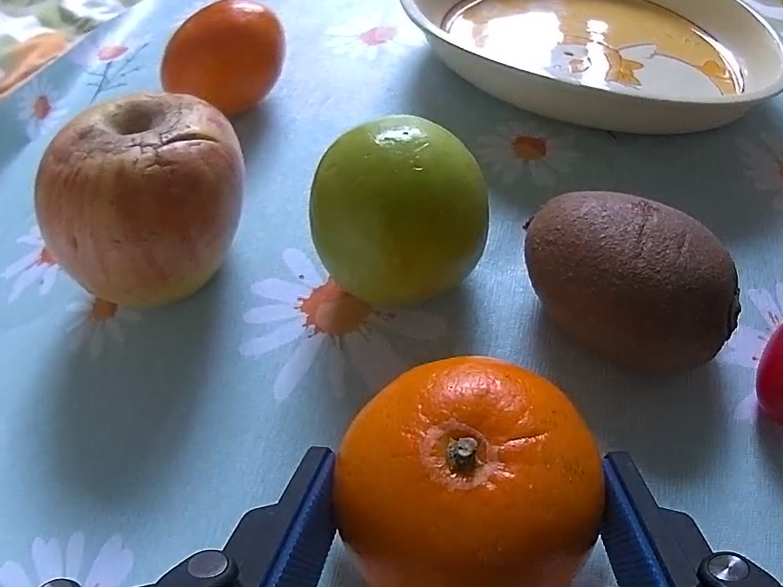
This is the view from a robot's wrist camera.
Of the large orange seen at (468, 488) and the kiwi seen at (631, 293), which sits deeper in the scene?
the kiwi
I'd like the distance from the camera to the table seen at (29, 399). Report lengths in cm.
14.1cm
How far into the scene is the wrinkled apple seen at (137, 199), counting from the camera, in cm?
12.1cm
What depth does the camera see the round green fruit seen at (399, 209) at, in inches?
5.3in
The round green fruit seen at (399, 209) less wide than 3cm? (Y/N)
N
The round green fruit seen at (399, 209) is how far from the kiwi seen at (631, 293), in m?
0.063m
